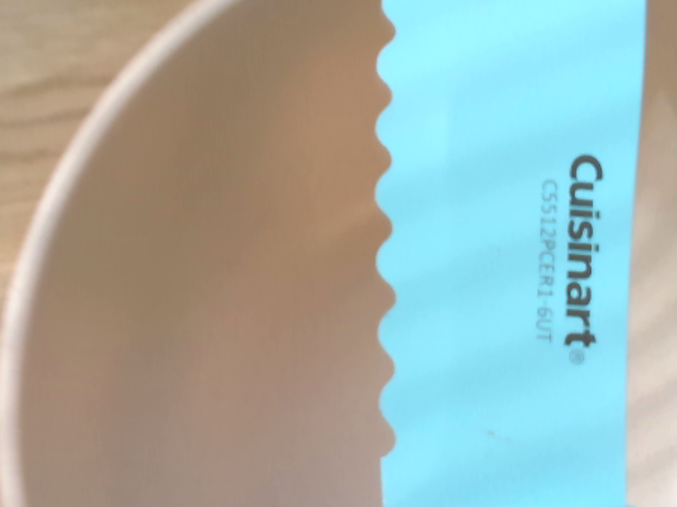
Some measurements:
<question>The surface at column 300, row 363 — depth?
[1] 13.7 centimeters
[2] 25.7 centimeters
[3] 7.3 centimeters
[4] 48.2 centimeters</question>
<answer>[2] 25.7 centimeters</answer>
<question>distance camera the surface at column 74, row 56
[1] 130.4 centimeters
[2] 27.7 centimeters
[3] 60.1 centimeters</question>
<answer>[2] 27.7 centimeters</answer>
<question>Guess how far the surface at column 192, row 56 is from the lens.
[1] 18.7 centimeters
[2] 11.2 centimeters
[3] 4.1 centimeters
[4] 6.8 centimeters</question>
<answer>[1] 18.7 centimeters</answer>
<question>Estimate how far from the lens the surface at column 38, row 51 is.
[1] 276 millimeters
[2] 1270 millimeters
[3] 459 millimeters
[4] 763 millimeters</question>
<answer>[1] 276 millimeters</answer>
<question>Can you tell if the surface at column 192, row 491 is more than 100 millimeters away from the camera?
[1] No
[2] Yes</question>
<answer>[2] Yes</answer>
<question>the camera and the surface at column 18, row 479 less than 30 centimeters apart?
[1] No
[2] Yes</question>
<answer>[2] Yes</answer>
